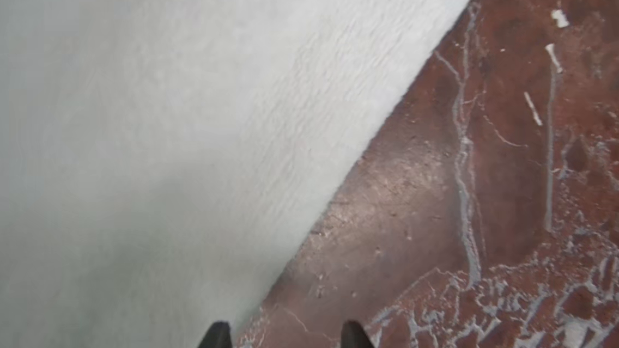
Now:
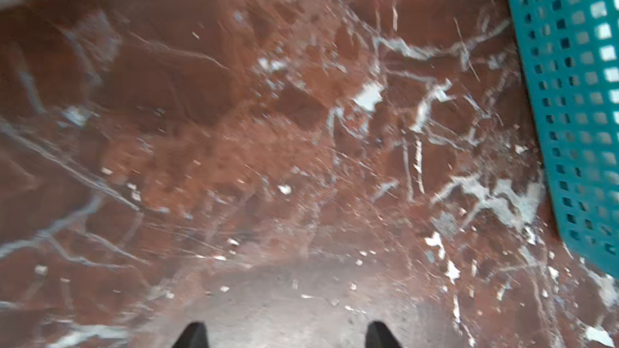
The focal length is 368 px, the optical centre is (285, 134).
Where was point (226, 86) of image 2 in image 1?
out of view
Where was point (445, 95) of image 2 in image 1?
out of view
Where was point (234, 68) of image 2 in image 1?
out of view
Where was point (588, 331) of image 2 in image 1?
out of view
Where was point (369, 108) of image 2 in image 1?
out of view
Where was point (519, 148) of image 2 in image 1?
out of view
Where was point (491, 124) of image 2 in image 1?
out of view
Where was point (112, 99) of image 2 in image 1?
out of view
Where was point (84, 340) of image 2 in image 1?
out of view
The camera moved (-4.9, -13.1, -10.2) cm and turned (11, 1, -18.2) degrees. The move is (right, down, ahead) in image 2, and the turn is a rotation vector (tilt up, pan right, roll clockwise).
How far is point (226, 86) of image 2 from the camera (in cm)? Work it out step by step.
Match in image 1: out of view, so can't triangulate
Estimated depth ~ 21.9 cm
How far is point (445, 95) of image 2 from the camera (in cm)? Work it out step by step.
Match in image 1: out of view, so can't triangulate
Estimated depth ~ 25.0 cm
